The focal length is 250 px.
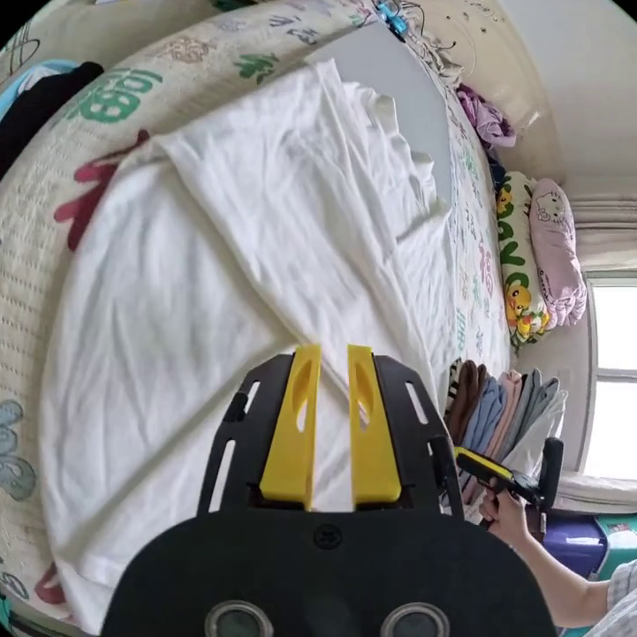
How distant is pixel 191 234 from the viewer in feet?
0.509

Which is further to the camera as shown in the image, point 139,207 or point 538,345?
point 538,345

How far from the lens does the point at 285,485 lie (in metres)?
0.059

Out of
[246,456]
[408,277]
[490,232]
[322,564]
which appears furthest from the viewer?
[490,232]

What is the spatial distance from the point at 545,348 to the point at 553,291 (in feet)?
2.056

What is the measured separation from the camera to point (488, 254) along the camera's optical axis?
2.528 feet

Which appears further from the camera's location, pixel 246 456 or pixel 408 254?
pixel 408 254

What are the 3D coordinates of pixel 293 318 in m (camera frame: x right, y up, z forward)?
(-0.020, 0.000, 0.195)

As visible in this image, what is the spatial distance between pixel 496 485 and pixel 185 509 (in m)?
0.354

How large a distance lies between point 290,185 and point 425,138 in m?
0.479

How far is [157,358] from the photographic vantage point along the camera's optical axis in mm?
135

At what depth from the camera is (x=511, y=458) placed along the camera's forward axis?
0.332 m

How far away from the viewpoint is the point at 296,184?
217mm

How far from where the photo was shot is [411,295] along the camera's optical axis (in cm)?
31.1

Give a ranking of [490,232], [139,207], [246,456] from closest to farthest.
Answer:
[246,456], [139,207], [490,232]

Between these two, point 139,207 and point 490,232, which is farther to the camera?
point 490,232

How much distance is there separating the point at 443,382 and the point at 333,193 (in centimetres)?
34.3

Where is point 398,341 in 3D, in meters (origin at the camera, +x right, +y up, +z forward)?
(0.093, -0.026, 0.279)

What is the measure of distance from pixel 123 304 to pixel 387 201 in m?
0.324

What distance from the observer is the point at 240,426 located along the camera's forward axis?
3.01 inches

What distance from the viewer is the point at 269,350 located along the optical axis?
7.25 inches

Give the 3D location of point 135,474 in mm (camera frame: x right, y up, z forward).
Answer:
(-120, -95, 112)

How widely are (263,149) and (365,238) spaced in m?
0.139
